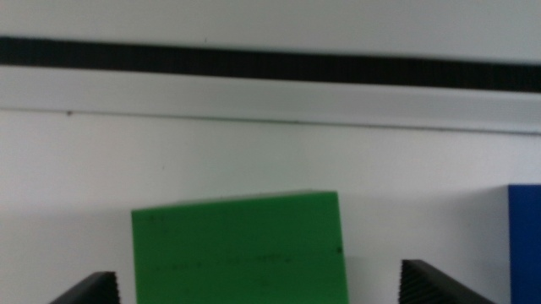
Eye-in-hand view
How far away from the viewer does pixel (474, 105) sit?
Approx. 0.152m
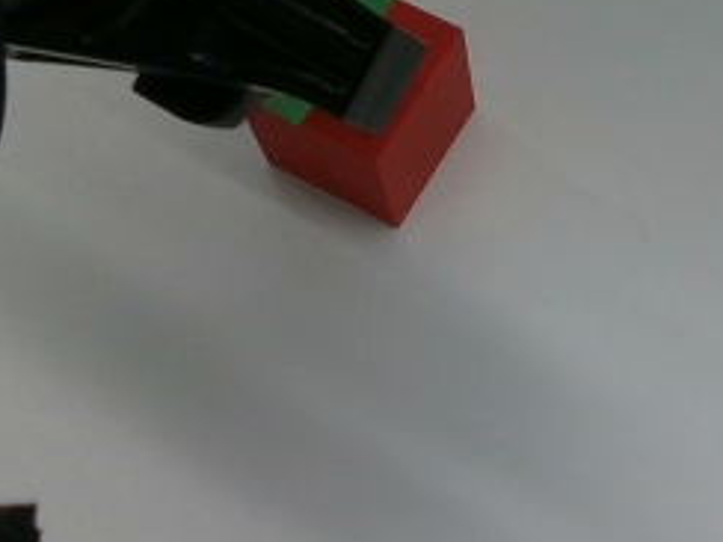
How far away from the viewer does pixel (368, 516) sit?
Approx. 0.403m
